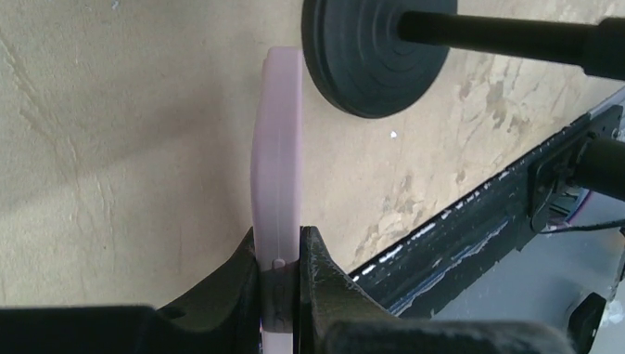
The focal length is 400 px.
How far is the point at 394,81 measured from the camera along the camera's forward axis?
0.234 metres

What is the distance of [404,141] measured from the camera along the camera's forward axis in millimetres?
291

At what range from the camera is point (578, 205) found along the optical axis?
521mm

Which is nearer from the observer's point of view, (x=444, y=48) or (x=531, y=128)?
(x=444, y=48)

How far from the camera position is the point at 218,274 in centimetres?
9.7

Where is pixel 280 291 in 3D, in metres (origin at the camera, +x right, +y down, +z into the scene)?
(-0.007, 0.025, 0.089)

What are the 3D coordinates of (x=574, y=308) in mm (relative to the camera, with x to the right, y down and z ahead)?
(470, 234, 716)

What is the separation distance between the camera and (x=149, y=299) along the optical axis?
212 millimetres

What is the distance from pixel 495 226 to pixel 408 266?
13.2 centimetres

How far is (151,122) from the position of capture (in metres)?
0.180

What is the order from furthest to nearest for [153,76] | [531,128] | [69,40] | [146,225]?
1. [531,128]
2. [146,225]
3. [153,76]
4. [69,40]

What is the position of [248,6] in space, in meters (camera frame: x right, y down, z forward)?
(-0.030, -0.081, 0.187)

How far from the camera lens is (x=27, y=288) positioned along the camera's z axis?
0.175m

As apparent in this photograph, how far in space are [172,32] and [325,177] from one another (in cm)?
12.6

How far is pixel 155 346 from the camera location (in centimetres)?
3.2

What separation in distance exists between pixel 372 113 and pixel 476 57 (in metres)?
0.126

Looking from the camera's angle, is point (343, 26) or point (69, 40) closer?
point (69, 40)

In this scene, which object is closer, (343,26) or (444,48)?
(343,26)

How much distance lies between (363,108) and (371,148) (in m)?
0.045

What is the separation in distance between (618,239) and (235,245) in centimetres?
80.1

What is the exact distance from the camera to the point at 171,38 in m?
0.172

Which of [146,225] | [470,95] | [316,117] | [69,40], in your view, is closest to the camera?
[69,40]

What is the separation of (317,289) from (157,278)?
15.1cm
